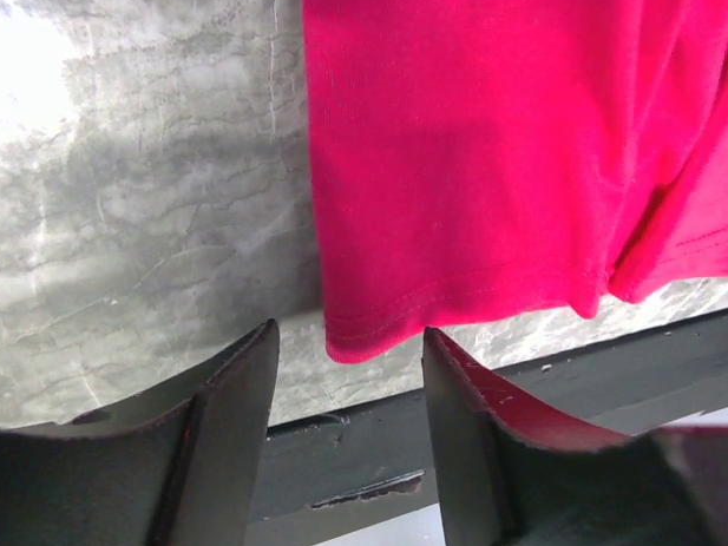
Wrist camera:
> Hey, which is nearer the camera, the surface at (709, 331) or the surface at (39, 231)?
the surface at (39, 231)
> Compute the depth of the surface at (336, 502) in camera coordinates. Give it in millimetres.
about 234 mm
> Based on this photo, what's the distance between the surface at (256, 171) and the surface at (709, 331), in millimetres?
about 276 mm
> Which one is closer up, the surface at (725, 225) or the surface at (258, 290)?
the surface at (258, 290)
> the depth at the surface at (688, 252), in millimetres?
about 182 mm
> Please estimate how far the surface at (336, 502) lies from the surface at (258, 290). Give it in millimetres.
about 148 mm
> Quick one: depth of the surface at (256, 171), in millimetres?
about 115 mm
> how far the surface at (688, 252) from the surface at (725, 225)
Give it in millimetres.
about 20 mm
